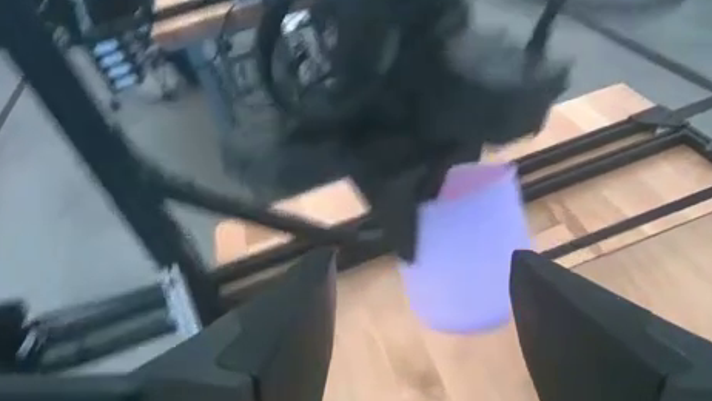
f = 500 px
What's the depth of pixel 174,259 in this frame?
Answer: 0.58 meters
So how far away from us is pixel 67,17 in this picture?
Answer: 1.65 meters
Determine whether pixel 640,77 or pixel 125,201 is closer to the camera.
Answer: Pixel 125,201
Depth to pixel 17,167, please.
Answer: 2.92 meters
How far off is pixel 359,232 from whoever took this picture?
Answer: 0.69 meters
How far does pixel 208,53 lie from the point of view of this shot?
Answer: 1.75 meters
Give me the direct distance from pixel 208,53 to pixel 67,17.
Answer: 0.45 meters
